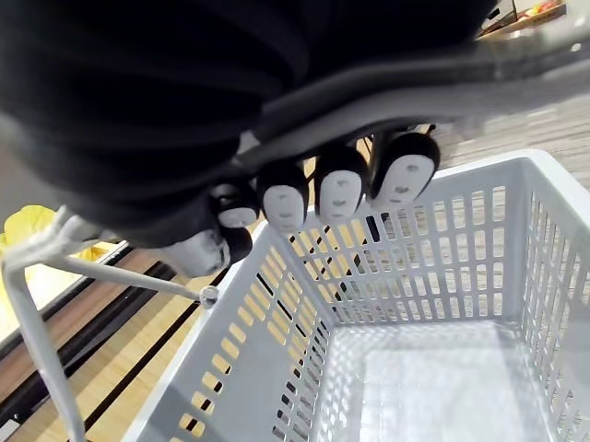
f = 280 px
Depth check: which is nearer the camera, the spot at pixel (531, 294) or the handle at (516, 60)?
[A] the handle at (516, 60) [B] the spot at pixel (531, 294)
A
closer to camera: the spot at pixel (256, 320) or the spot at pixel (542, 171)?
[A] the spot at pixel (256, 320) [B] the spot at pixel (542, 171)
B
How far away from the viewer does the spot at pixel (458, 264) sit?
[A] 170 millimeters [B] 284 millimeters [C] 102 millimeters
B
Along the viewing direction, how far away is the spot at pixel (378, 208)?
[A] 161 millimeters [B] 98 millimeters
B
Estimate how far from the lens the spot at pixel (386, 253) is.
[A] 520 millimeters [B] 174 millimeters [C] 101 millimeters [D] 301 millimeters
D
